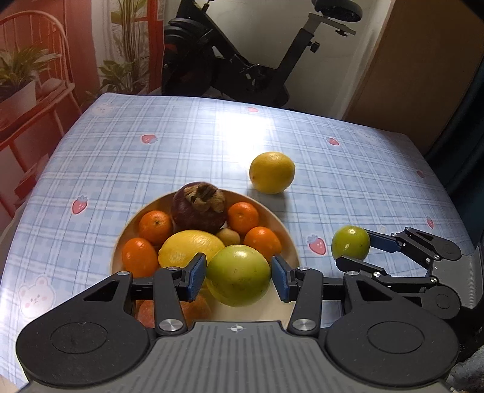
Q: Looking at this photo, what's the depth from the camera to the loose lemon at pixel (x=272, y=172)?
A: Maybe 27.5 centimeters.
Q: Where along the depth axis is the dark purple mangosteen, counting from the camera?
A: I'd estimate 21.6 centimeters.
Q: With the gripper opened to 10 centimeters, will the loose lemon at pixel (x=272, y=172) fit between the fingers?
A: Yes
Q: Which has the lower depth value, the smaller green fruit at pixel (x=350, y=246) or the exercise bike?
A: The smaller green fruit is in front.
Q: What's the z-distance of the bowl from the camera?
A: Roughly 24.9 centimeters.
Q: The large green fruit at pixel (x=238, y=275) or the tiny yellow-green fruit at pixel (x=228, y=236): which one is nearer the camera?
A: Looks like the large green fruit.
